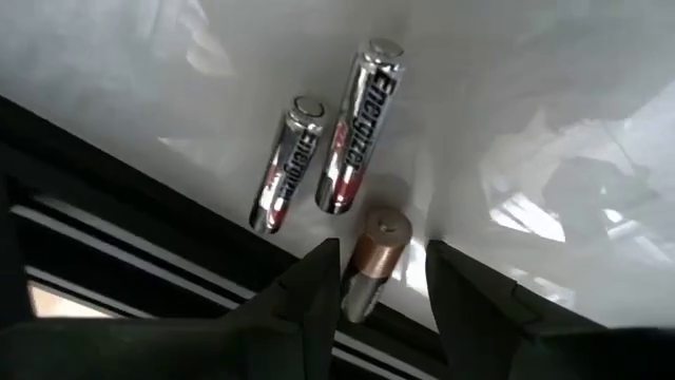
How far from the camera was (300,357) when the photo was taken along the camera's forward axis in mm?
58

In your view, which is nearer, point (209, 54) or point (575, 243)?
point (209, 54)

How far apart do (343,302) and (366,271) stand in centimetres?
1.9

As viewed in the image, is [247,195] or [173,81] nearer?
[173,81]

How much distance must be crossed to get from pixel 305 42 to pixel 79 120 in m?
0.079

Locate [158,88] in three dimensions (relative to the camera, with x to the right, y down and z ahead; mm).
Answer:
(-50, -29, 94)

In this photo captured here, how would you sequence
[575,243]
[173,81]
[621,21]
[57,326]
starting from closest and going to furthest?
[57,326] < [621,21] < [173,81] < [575,243]

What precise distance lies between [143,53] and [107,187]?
4.3 centimetres

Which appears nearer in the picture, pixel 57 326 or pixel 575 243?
pixel 57 326

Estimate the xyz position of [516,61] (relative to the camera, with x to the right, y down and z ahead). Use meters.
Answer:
(0.041, -0.030, 0.078)

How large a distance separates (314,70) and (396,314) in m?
0.097

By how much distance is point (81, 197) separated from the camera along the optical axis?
0.099m

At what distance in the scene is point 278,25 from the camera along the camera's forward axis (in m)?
0.079

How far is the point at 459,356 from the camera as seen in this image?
77 millimetres

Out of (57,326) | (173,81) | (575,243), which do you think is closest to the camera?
(57,326)

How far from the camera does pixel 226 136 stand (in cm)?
10.3

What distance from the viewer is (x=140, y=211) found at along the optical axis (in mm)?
105

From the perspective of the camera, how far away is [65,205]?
0.097m

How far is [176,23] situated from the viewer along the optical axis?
80mm

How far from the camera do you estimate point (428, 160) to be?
0.101 m

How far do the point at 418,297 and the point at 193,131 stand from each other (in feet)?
0.322

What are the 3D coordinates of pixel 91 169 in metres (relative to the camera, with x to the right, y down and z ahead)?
(-0.076, -0.007, 0.103)

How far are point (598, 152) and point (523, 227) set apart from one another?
0.108 feet
